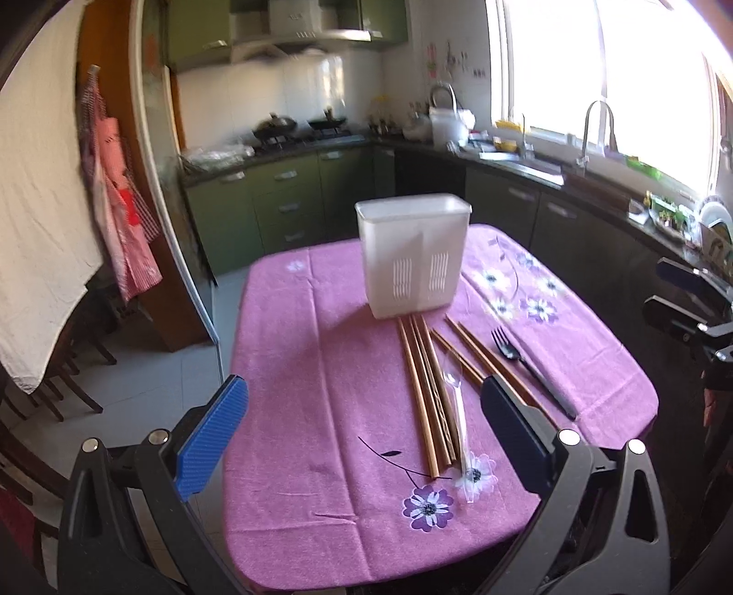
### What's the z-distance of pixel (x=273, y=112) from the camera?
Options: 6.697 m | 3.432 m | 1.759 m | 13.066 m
1.759 m

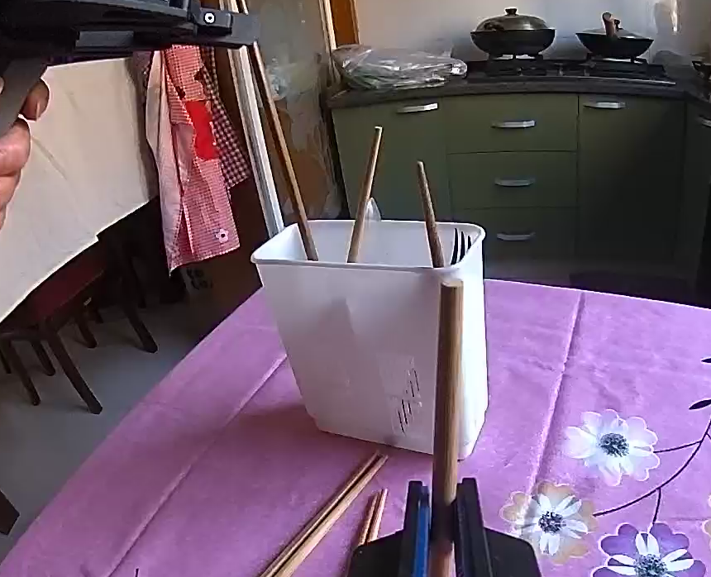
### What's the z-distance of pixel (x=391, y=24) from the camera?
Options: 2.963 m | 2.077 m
2.077 m

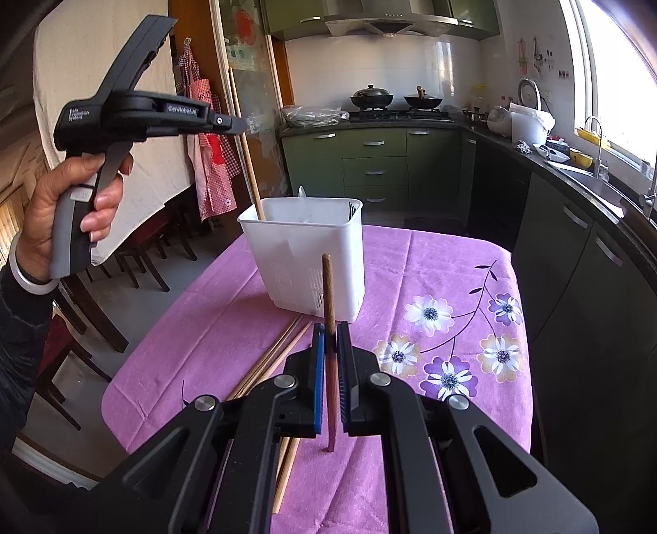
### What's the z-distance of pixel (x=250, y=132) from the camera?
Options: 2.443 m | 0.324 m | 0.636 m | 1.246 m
1.246 m

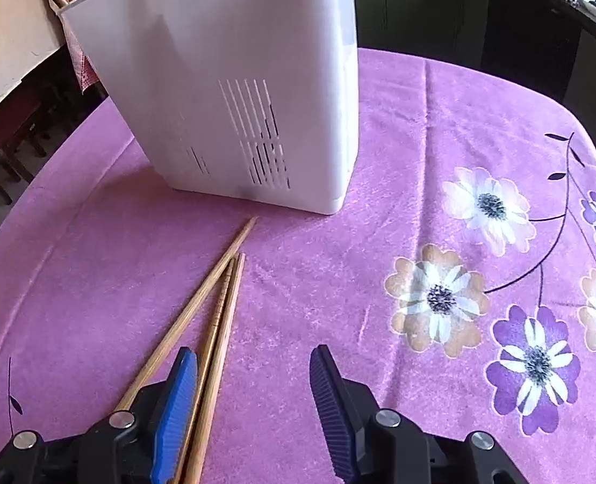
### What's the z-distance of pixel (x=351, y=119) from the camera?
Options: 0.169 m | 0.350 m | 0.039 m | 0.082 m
0.169 m

